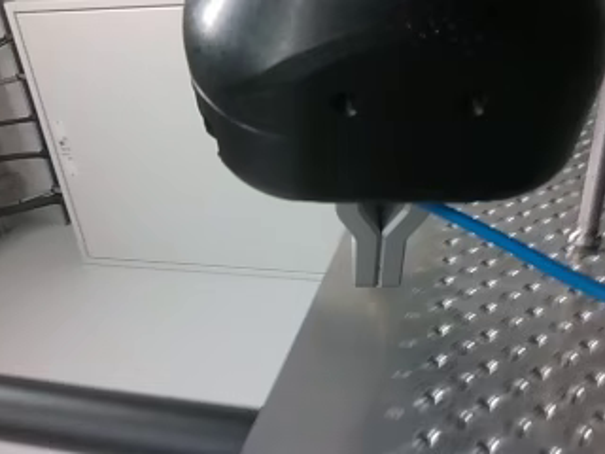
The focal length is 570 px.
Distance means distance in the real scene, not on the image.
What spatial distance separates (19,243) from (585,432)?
6.442 ft

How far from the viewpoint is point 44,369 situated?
1341mm

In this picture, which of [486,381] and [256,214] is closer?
[486,381]

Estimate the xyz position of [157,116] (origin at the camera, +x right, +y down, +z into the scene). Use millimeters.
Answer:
(-349, -267, 1427)

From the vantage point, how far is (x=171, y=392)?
1.231 metres

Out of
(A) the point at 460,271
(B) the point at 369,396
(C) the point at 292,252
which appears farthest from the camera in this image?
(C) the point at 292,252

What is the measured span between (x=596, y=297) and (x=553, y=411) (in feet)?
0.250

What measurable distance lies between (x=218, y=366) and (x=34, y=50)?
0.874 metres

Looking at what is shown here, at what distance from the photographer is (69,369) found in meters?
1.332

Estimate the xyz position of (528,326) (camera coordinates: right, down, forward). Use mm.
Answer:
(98, 43, 244)

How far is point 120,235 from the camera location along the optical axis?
1651mm

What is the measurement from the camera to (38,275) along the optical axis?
1.703 m

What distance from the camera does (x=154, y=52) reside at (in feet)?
4.416

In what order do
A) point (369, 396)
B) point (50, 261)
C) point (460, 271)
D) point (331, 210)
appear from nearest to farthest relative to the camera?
point (369, 396)
point (460, 271)
point (331, 210)
point (50, 261)

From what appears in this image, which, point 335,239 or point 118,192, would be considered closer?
point 335,239

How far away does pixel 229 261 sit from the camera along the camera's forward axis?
1.588 metres

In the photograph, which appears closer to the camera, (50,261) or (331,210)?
(331,210)

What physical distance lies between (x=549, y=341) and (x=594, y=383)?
2.5 centimetres

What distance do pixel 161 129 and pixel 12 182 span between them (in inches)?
30.04

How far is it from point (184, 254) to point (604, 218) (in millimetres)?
1390

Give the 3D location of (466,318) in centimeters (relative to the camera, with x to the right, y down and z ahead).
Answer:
(7.4, 4.2, 25.5)

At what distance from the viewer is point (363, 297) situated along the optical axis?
10.78 inches

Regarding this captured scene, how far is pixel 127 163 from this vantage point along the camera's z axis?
152.3 centimetres
